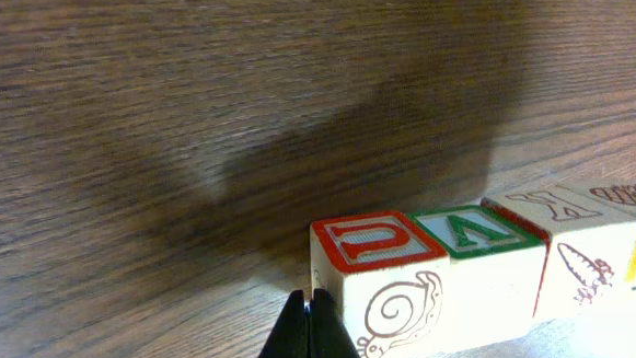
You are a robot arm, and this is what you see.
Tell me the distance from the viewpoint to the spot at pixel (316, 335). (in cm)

7.2 cm

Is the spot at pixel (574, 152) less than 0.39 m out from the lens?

Yes

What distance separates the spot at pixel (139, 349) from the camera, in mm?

92 mm

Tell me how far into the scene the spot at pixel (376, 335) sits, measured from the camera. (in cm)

8.9 cm

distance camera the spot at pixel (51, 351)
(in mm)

81 mm

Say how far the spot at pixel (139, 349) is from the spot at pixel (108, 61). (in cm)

7.2 cm

